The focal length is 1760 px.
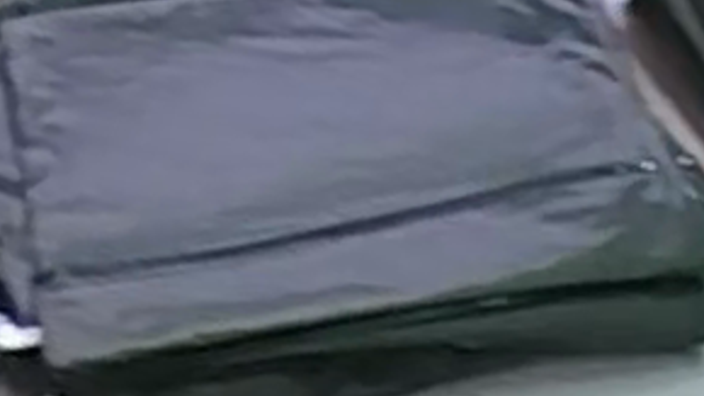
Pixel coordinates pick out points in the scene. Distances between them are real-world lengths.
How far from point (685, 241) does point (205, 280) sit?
200 millimetres

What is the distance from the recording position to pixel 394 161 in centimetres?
80.8

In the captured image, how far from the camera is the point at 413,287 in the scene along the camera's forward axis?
2.348 feet

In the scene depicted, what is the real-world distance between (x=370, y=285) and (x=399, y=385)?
46 mm

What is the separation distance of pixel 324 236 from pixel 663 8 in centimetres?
27.2

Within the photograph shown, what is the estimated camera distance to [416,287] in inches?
28.18

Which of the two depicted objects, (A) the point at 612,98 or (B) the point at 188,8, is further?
(B) the point at 188,8

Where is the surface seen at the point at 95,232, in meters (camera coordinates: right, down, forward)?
(-0.110, 0.014, 0.780)

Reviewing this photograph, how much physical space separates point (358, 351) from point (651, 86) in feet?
0.886

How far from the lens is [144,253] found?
0.753 meters

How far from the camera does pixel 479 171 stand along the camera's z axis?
78.1 centimetres

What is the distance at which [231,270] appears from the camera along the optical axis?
2.409ft

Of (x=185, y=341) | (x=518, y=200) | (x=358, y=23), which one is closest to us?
(x=185, y=341)

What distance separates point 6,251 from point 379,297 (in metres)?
0.166

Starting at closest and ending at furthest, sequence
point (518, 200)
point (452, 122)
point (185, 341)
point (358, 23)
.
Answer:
point (185, 341) → point (518, 200) → point (452, 122) → point (358, 23)

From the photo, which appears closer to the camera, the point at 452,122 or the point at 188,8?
the point at 452,122

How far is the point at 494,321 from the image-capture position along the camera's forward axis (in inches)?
27.53

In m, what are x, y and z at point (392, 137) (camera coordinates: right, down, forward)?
(0.019, -0.028, 0.827)

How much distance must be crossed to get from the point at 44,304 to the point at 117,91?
0.667 ft

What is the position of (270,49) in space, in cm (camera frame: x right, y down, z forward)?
(-4.2, -7.6, 91.1)

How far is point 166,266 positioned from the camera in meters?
0.743

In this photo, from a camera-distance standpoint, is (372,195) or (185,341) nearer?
(185,341)

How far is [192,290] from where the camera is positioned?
72.2 cm
